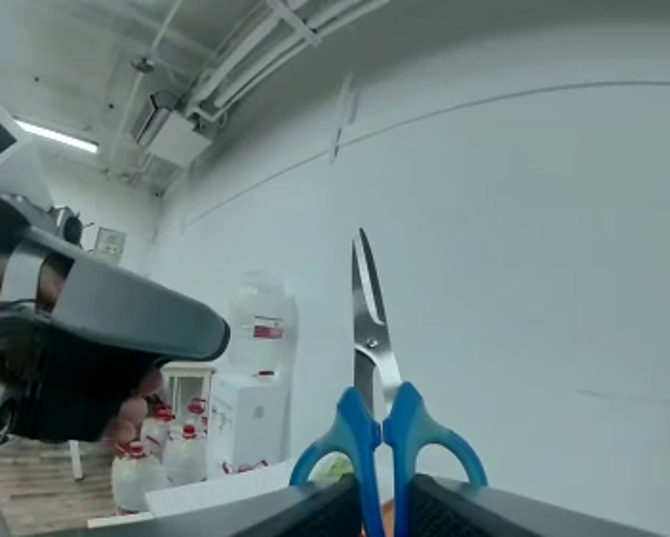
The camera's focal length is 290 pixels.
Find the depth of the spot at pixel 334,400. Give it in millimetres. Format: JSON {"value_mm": 1193}
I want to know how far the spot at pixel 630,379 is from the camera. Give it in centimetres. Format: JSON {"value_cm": 48.1}
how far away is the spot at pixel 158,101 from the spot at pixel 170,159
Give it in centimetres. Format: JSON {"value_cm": 85.9}
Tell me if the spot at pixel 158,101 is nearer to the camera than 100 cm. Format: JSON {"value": false}
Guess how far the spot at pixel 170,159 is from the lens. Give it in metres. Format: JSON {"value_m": 3.384}
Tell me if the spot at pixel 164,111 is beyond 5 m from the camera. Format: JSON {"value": false}
